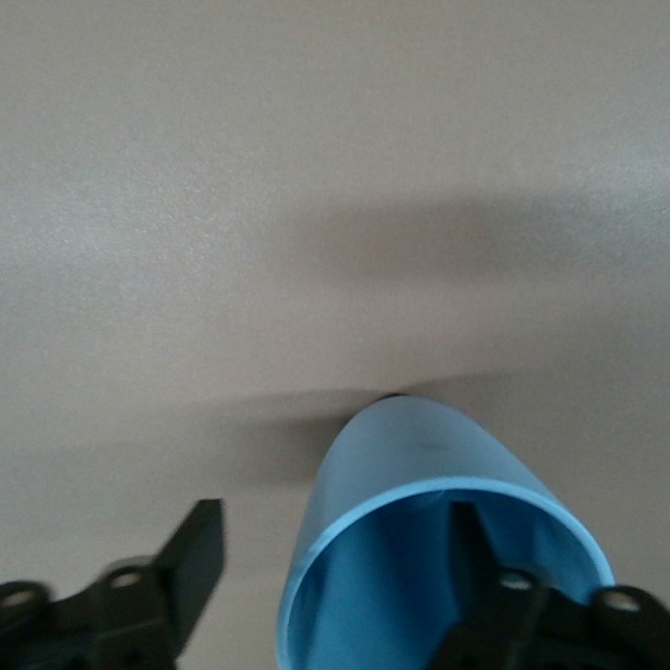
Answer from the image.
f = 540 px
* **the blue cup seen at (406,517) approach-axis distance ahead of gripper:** 42 mm
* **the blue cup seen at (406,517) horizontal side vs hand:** right
